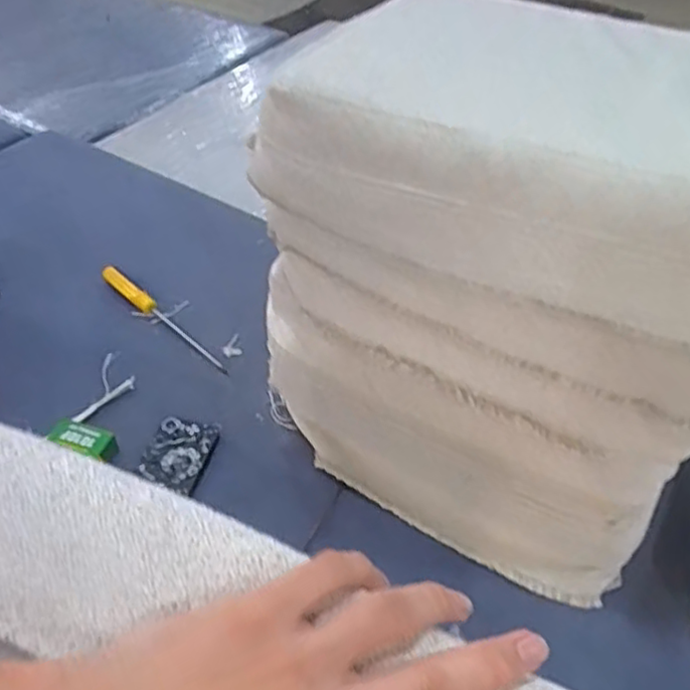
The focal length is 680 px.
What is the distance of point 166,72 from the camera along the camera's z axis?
1.840m

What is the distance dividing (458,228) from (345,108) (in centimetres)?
12.3

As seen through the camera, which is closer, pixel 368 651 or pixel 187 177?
pixel 368 651

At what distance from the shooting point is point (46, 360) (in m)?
1.033

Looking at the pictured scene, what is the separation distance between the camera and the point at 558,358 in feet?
1.944

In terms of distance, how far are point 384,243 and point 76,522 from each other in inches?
13.42

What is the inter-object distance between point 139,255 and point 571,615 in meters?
0.831

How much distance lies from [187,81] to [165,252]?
3.028 feet

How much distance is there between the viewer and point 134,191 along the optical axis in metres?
1.250

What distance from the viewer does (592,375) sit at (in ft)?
1.934

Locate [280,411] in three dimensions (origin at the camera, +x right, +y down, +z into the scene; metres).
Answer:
(-0.089, 0.092, 0.929)

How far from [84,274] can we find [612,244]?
0.864 m

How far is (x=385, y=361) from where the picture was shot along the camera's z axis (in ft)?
2.333

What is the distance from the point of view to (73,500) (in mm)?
301

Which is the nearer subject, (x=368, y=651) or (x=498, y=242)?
(x=368, y=651)

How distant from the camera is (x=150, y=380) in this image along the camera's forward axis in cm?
97.6

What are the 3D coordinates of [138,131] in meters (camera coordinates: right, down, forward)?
(-0.529, -0.547, 1.738)

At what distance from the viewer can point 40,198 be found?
1.243 metres

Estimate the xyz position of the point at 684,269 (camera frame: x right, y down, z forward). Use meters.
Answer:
(0.233, -0.052, 0.467)

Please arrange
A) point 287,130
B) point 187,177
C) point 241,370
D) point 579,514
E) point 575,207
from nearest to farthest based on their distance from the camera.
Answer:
1. point 575,207
2. point 287,130
3. point 579,514
4. point 241,370
5. point 187,177

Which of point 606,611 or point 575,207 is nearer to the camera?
point 575,207

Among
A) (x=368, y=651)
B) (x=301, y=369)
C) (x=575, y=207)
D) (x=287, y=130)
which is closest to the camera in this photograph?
(x=368, y=651)

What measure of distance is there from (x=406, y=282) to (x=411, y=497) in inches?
11.94
